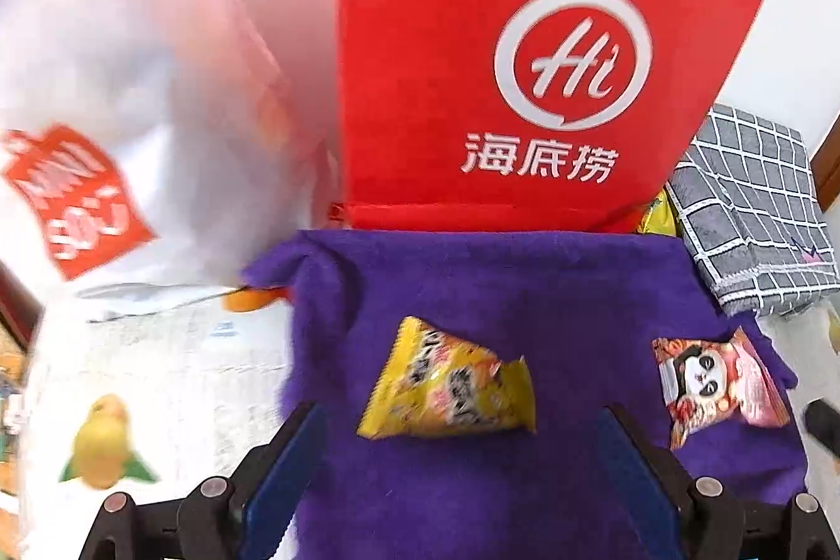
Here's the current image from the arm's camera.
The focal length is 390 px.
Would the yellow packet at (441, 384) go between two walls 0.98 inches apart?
Nope

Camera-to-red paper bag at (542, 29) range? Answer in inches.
Roughly 5.5 inches

